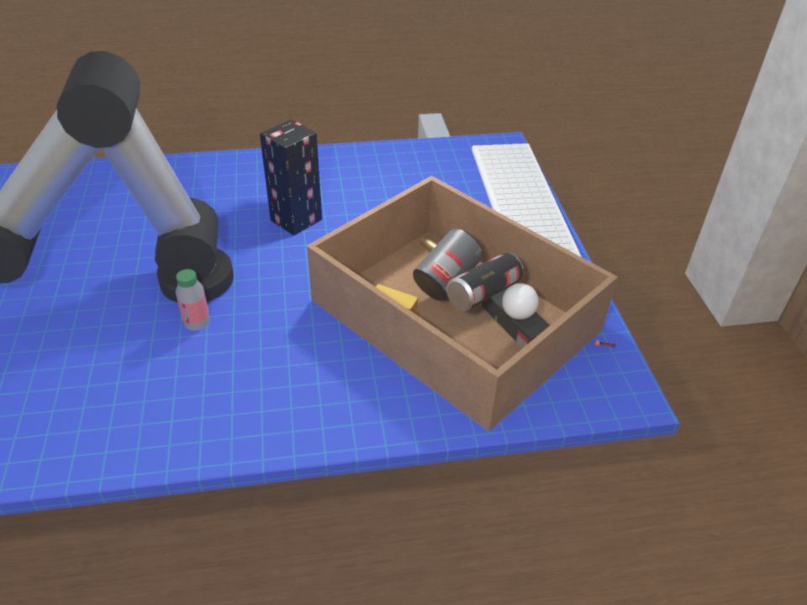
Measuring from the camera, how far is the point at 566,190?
3189 millimetres

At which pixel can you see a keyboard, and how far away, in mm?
(522, 191), 1507 mm

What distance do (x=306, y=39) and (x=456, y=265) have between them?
11.391 feet

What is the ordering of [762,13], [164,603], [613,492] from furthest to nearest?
1. [762,13]
2. [613,492]
3. [164,603]

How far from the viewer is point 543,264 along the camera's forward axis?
4.078 ft

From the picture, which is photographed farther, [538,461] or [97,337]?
[538,461]

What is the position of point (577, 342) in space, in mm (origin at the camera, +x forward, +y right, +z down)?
(1169, 279, 64)

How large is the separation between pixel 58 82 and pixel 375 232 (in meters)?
3.244

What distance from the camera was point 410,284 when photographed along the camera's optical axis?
130.6 centimetres

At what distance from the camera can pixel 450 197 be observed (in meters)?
1.332

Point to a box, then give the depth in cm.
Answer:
(292, 176), 132.3 cm

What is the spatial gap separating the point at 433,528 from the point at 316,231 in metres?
0.966

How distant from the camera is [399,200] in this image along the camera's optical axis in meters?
1.302

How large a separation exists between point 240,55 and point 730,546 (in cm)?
346.2

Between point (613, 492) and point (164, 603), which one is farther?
point (613, 492)

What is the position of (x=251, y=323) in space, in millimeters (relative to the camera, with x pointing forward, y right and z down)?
(1228, -255, 36)

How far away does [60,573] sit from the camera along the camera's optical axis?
186.1 centimetres

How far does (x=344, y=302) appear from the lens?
1.195 m

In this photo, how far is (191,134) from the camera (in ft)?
11.390
